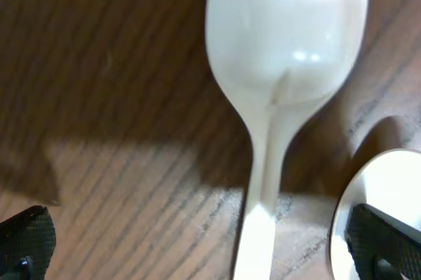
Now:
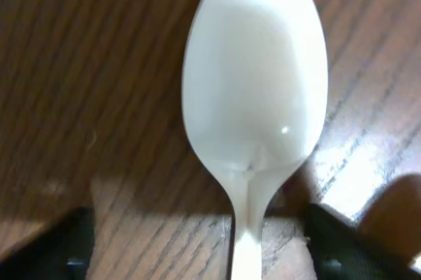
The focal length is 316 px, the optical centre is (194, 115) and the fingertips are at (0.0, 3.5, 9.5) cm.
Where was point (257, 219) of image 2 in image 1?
[275, 173]
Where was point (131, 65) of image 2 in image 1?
out of view
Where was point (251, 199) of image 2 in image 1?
[271, 142]
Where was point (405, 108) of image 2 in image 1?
out of view
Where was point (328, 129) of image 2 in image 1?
[361, 64]
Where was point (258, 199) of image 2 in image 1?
[278, 141]
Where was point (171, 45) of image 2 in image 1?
out of view
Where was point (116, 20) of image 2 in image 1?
out of view
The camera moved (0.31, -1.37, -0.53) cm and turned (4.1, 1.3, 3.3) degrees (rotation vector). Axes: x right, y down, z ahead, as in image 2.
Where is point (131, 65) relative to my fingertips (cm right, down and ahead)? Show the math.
Same point in image 1: out of view, so can't triangulate
Depth by eye ≈ 8.6 cm
Right of the camera = (x - centre x) × depth / focal length = (131 - 194) × 8.6 / 316 = -1.7 cm
Down from the camera = (y - centre y) × depth / focal length = (65 - 115) × 8.6 / 316 = -1.4 cm
Offset = (right, down, depth) - fingertips = (-1.7, -1.4, 8.6) - (0.0, 3.5, 9.5) = (-1.7, -4.9, -0.9) cm
Would closing now pinch that exact spot? no
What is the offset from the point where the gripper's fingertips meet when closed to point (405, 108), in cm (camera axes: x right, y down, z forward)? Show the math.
Same point in image 1: out of view, so can't triangulate
Depth by eye ≈ 8.5 cm
Right of the camera = (x - centre x) × depth / focal length = (405 - 194) × 8.5 / 316 = 5.7 cm
Down from the camera = (y - centre y) × depth / focal length = (108 - 115) × 8.5 / 316 = -0.2 cm
Offset = (right, down, depth) - fingertips = (5.7, -0.2, 8.5) - (0.0, 3.5, 9.5) = (5.7, -3.7, -1.0) cm
Would closing now pinch that exact spot? no
